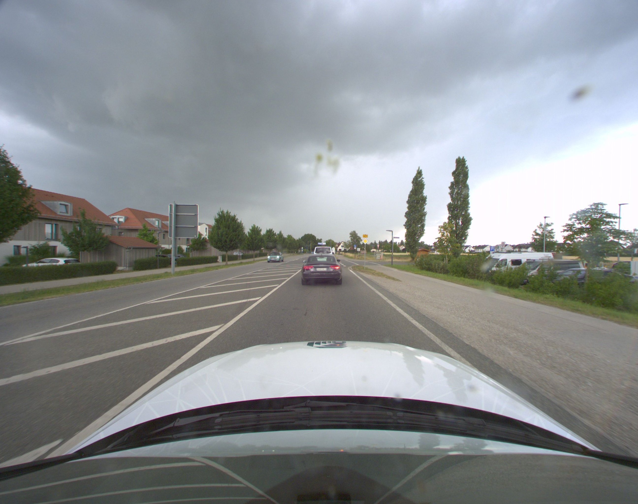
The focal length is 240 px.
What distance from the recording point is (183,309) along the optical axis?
21.2ft

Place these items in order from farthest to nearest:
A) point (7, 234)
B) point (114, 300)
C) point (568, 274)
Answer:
point (568, 274), point (7, 234), point (114, 300)

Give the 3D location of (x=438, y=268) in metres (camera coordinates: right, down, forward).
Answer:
(10.71, 1.62, 22.13)

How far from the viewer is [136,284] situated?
1162 cm

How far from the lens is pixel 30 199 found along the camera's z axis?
1022cm

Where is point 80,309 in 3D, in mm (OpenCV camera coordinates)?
(-6713, 1597, 6588)

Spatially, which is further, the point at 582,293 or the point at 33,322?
the point at 582,293

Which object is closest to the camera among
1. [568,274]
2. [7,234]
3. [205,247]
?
[7,234]

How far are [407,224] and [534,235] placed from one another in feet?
67.8

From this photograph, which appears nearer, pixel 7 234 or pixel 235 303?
pixel 235 303

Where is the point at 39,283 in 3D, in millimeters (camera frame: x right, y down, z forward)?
(-18227, 2073, 15345)

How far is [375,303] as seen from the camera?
675 cm

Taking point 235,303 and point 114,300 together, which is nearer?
point 235,303

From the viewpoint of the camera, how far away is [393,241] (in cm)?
2955

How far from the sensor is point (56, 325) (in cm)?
511

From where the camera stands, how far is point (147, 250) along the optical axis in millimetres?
28054

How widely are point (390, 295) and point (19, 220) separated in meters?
15.3

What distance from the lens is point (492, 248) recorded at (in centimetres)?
2849

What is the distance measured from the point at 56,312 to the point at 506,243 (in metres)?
39.7

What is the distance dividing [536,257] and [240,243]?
32439 millimetres

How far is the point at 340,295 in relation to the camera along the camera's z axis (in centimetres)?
800

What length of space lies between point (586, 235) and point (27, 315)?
2072 centimetres

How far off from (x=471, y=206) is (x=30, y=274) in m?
48.9
